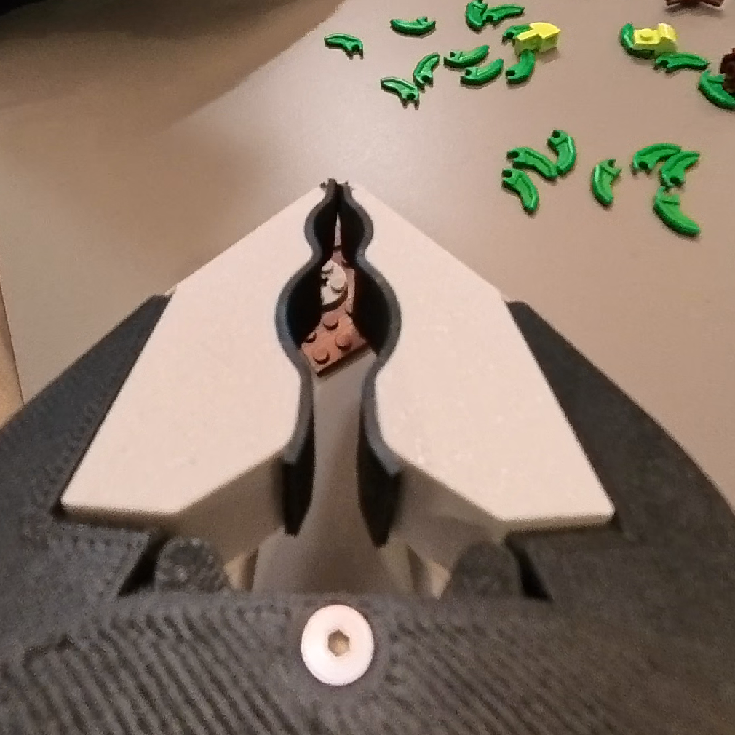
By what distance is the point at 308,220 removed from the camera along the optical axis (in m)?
0.11

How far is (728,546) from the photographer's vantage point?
0.227ft

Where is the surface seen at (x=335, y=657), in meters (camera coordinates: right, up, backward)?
(-0.003, -0.024, -0.060)

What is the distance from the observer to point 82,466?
0.234 feet

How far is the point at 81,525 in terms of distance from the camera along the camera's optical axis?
2.65 inches

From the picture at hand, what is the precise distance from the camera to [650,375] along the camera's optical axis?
0.17 meters

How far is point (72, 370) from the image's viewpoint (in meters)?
0.08

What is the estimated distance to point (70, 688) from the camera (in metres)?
0.05

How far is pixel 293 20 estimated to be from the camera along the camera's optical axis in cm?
23.6

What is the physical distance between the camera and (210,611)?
5.7 centimetres
